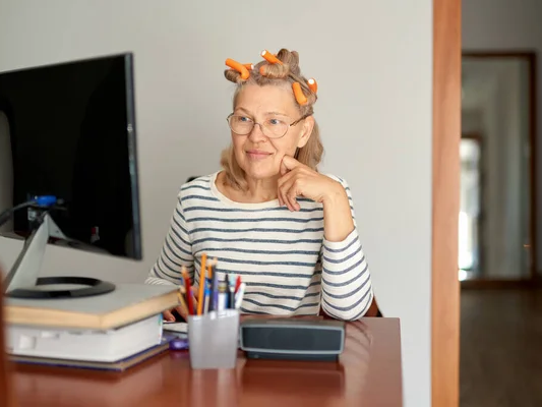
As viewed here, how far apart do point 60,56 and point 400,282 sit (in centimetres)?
139

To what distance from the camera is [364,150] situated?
7.69ft

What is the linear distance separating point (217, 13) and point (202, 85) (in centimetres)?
24

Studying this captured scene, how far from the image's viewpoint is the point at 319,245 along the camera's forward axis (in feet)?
5.25

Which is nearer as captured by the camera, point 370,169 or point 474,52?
point 370,169

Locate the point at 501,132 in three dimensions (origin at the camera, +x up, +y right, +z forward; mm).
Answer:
(674, 2200, 6917)

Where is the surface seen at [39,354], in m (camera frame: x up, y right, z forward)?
(-0.23, -0.36, 1.11)

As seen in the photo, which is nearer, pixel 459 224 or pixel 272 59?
pixel 272 59

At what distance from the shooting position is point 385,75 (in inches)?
91.4

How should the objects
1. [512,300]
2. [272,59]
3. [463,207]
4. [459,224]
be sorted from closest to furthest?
[272,59] < [459,224] < [512,300] < [463,207]

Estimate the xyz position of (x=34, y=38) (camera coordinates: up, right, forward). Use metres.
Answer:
(0.58, -0.83, 2.52)

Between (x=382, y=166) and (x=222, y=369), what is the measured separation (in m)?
1.38

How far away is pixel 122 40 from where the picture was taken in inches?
97.0

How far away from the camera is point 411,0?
7.54 ft

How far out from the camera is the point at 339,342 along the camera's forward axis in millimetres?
1106

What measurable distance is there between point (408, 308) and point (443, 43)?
0.85m

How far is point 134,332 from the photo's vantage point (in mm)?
1103

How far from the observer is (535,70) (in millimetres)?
6294

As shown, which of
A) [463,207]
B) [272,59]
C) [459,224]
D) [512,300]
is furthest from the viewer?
[463,207]

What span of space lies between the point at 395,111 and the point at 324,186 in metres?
0.96

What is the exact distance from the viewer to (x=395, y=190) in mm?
2333

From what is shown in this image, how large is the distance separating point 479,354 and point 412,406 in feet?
6.80

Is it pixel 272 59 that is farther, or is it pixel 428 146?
pixel 428 146
